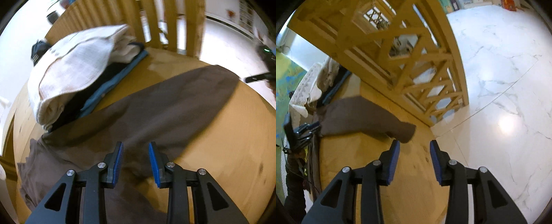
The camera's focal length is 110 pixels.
Q1. I'd like the distance from the camera to the spot at (66, 141).
A1. 15.0 centimetres.

Q2. From this vantage point, how far off is the brown garment at pixel (155, 110)?
A2. 15.3 centimetres.

Q3. Give me the depth of the spot at (167, 137).
A3. 13.4 centimetres.

Q4. Please compute the straight-line distance between the spot at (218, 73) and the brown garment at pixel (155, 110).
A4. 15.9 centimetres.

Q5. What is the true 3D distance from the spot at (167, 137) to the spot at (150, 136)?
A5. 2.2 centimetres.

